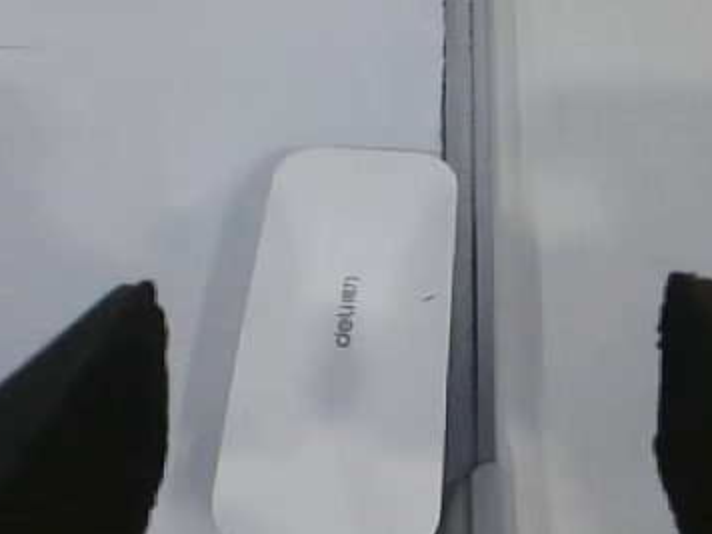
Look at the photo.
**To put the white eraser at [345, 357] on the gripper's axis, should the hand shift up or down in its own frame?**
Down

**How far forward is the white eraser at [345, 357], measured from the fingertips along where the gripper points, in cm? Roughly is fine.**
13 centimetres

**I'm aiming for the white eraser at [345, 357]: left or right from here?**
Left

